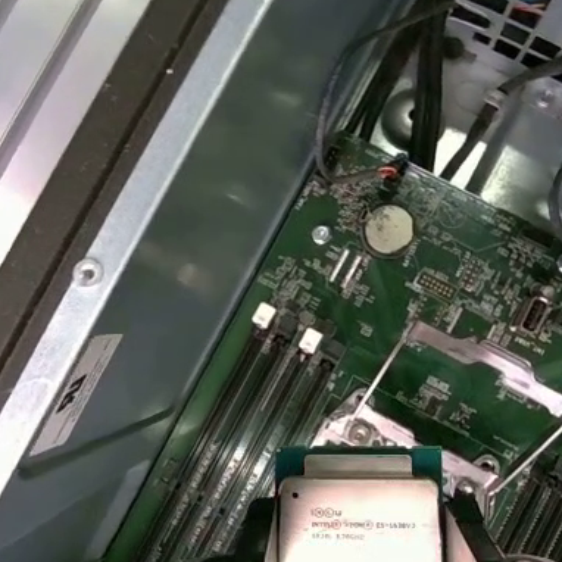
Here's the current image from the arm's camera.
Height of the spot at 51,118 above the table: 0 cm
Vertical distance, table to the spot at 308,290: 2 cm
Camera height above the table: 26 cm
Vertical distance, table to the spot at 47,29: 0 cm
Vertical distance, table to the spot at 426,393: 2 cm
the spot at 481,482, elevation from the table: 3 cm
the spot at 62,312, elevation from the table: 17 cm
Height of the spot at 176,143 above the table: 17 cm
